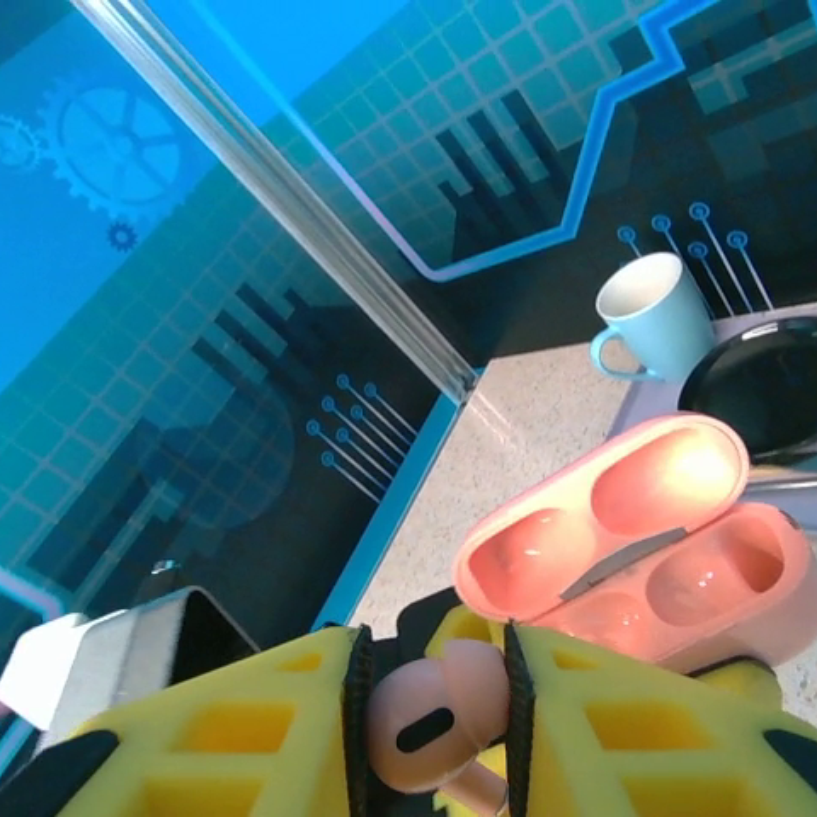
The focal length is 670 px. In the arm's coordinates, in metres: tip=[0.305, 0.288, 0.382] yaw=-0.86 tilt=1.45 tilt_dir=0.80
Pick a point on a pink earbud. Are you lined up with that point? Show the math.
Pink earbud: pixel (428, 698)
Where the gripper would land if lowered vertically: (436, 662)
Error right in the picture: about 0.001 m
Error up in the picture: about -0.007 m
Picture right, in the arm's axes = (cos(yaw), sin(yaw)) = (cos(-0.86), sin(-0.86)) = (0.652, -0.758)
Picture up, in the arm's axes = (-sin(yaw), cos(yaw)) = (0.758, 0.652)
Move = error right * picture right + error up * picture up = 0.001 * (0.652, -0.758) + (-0.007) * (0.758, 0.652) = (-0.005, -0.005) m
Goal = tip + move = (0.305, 0.288) + (-0.005, -0.005) = (0.300, 0.283) m
Distance to move = sqrt((-0.005)^2 + (-0.005)^2) = 0.007 m
Lined up (within 0.02 m)? 0.007 < 0.02, so yes
